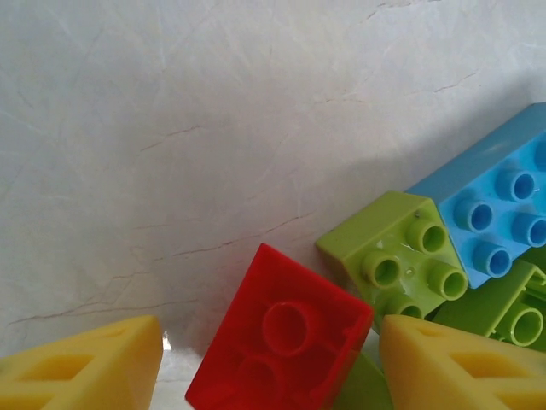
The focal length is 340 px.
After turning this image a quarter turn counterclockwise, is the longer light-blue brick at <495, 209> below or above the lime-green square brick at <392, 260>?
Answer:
above
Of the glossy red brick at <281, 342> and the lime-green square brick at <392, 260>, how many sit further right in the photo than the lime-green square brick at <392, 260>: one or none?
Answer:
none
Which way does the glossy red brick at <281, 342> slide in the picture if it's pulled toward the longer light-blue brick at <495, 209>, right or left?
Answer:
right
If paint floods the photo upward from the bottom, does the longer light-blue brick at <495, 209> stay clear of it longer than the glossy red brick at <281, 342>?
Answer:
yes
